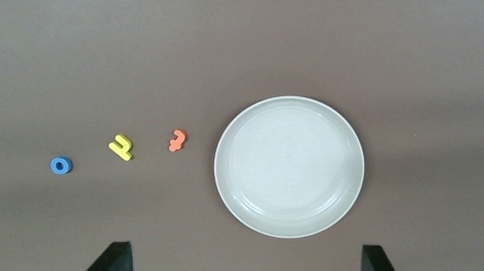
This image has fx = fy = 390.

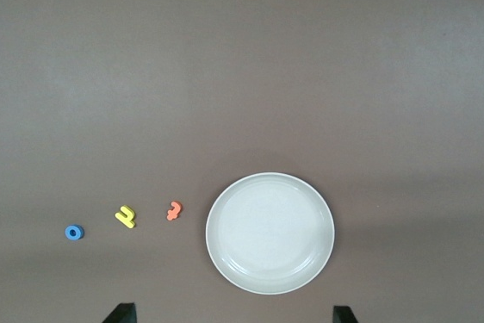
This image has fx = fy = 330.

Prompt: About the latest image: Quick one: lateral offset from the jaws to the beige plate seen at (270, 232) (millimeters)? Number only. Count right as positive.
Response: 31

